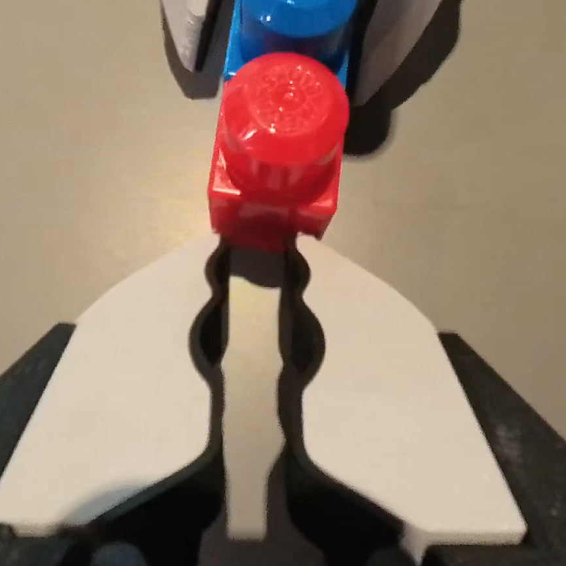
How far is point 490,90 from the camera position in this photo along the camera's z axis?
0.597 ft

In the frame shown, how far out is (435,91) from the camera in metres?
0.180

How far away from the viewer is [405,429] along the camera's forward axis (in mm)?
77

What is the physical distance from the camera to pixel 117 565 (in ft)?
0.189

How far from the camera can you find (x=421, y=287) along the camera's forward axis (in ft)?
0.538

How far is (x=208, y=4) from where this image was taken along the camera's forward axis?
14.4cm

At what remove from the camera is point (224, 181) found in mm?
123

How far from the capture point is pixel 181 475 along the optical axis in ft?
0.223
